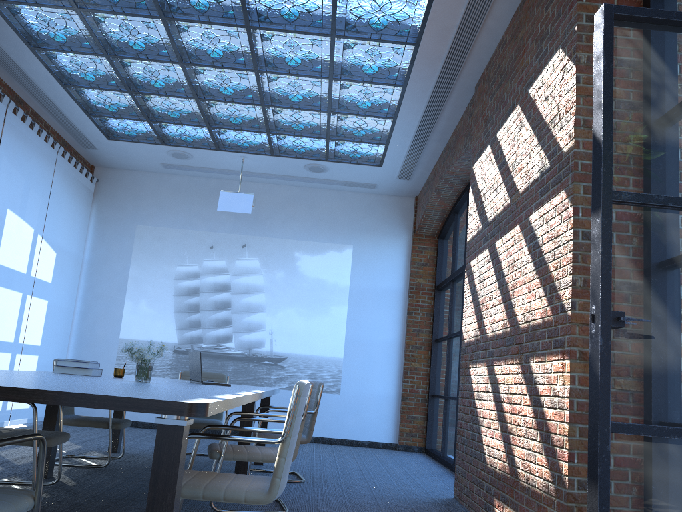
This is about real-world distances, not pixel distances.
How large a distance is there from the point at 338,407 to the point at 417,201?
350cm

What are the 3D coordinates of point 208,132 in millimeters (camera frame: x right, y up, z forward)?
(-1752, 1940, 7784)

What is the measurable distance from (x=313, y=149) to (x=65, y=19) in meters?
3.43

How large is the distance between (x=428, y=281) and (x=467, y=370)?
4.17m

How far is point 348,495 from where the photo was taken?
4.98m

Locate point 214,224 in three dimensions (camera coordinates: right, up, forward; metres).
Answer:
(-2.02, 0.88, 9.43)

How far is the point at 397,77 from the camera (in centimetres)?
598

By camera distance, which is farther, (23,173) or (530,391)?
(23,173)

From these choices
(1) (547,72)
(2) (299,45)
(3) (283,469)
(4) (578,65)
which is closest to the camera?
(3) (283,469)

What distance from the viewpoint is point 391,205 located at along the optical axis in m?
9.62

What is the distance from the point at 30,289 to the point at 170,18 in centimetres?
423

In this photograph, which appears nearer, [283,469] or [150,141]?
[283,469]

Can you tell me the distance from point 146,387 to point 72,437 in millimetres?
4575

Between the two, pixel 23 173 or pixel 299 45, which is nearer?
pixel 299 45

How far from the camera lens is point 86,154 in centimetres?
897

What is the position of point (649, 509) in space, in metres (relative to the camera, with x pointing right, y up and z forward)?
(1.05, -0.78, 2.01)

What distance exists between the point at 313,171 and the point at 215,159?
1.45 metres

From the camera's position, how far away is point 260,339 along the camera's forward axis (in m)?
9.16

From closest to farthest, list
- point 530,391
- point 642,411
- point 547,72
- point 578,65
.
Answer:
point 642,411 < point 578,65 < point 530,391 < point 547,72

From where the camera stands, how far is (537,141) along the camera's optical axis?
3960 mm

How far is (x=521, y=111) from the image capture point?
4390 millimetres

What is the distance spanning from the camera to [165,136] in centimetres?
805

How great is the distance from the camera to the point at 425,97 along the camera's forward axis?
632 cm
